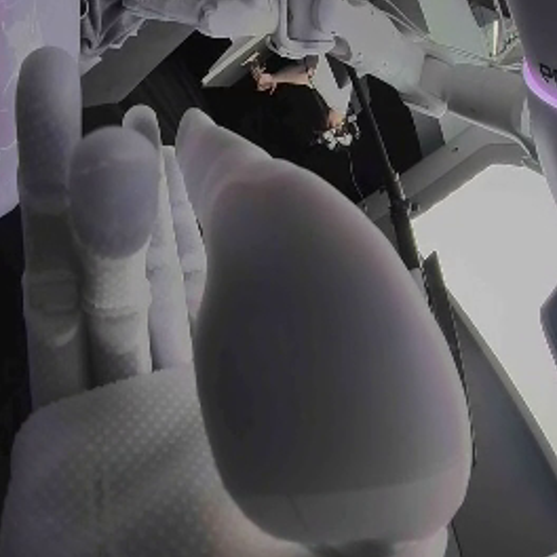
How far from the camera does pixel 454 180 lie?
253.3 centimetres

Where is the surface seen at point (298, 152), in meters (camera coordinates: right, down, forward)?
(0.237, -1.108, 3.014)

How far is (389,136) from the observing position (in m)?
2.989

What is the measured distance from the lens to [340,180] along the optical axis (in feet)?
10.396

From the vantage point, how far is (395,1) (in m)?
1.113

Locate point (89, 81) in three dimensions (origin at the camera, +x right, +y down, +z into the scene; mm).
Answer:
(-350, -287, 395)

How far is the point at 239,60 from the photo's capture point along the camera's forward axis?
1467 millimetres

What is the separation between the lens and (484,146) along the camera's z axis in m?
2.476

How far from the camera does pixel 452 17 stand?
227.6 cm

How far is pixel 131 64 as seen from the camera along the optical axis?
469mm

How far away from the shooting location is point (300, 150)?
3010mm
